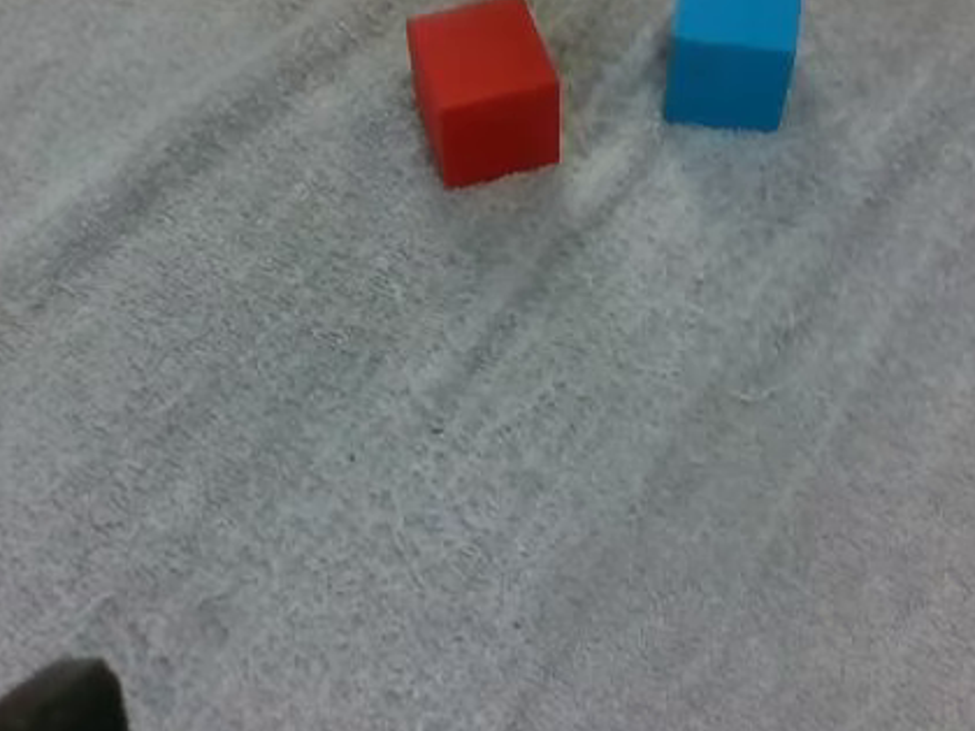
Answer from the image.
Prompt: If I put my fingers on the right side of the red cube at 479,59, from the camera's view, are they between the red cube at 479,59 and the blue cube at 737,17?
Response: yes

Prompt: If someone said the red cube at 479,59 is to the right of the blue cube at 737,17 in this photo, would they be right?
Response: no

